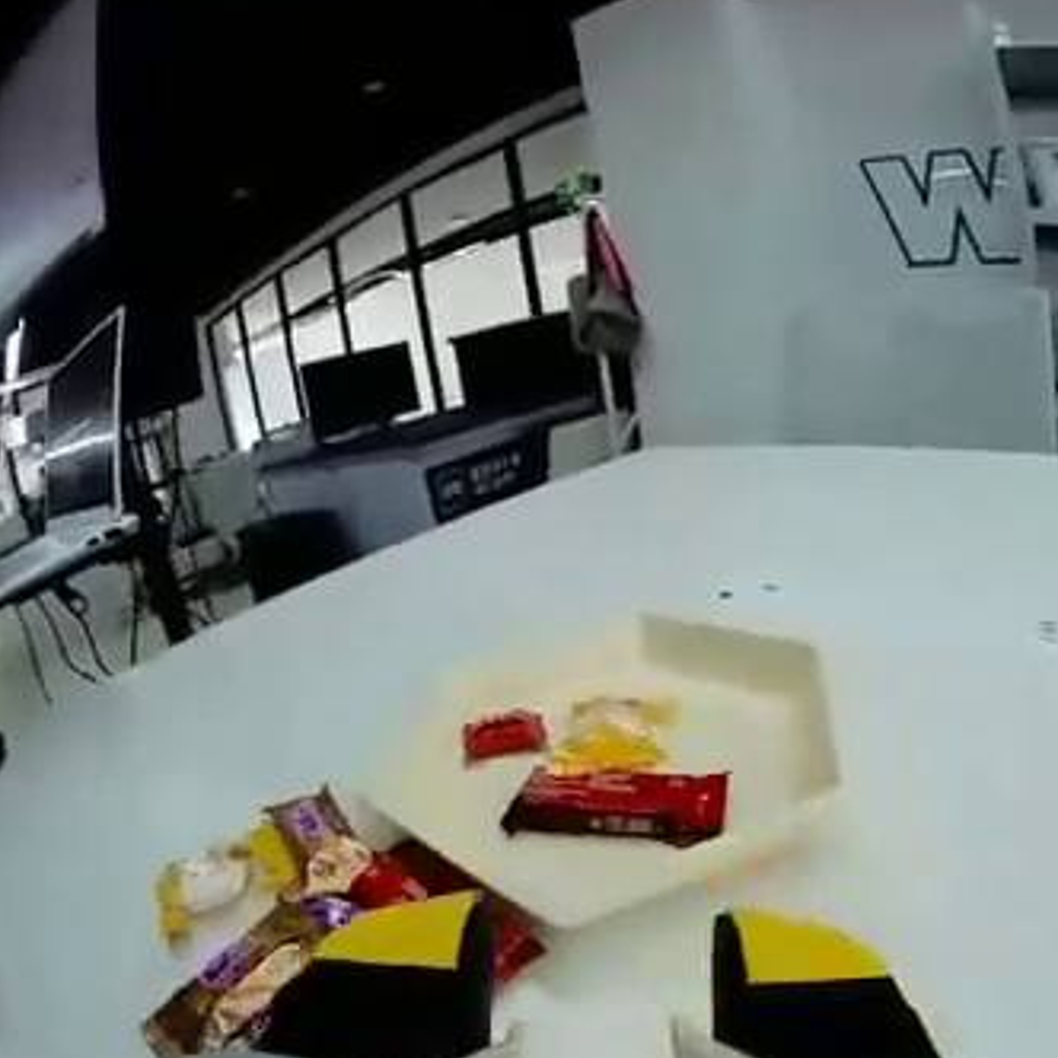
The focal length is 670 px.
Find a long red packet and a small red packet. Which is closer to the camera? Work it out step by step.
Long red packet: pixel (619, 804), depth ~ 25.4 cm
Small red packet: pixel (501, 737), depth ~ 32.3 cm
Compare the depths: 25.4 < 32.3
Closer to the camera: long red packet
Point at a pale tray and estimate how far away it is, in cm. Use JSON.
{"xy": [785, 753], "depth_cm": 28.7}
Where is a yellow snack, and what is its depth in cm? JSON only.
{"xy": [616, 737], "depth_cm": 28.7}
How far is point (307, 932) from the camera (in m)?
0.212
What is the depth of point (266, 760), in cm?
36.6
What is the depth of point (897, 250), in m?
2.049
